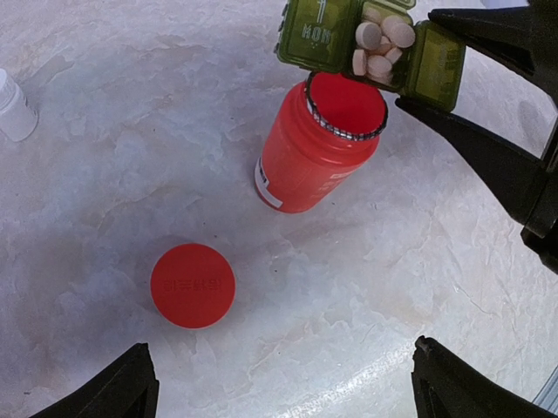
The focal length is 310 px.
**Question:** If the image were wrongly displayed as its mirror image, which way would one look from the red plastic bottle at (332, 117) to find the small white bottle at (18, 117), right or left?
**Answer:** Right

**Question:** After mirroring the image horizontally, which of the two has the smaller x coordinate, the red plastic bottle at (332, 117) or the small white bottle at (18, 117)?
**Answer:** The red plastic bottle

